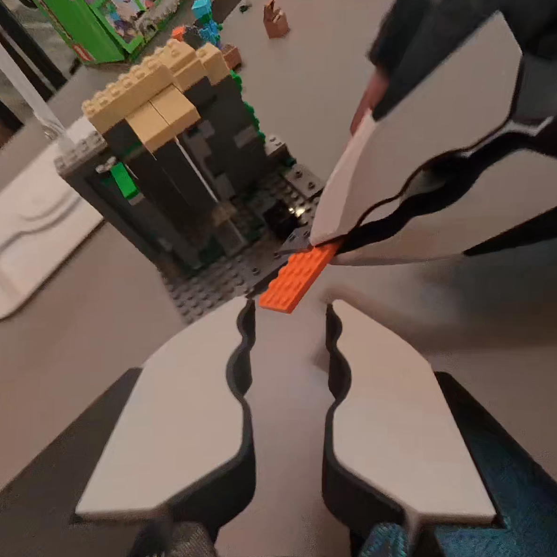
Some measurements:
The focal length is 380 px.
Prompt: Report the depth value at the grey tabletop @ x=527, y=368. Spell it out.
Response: Sixteen centimetres

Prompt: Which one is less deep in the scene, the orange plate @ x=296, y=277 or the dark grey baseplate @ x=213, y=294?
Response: The orange plate

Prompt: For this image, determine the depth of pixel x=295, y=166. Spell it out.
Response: Twenty-eight centimetres

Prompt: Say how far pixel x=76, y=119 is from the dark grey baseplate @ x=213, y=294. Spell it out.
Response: Thirty-four centimetres

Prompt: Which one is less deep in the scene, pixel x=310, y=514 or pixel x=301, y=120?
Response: Pixel x=310, y=514

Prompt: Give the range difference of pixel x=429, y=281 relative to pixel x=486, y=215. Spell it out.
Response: Six centimetres

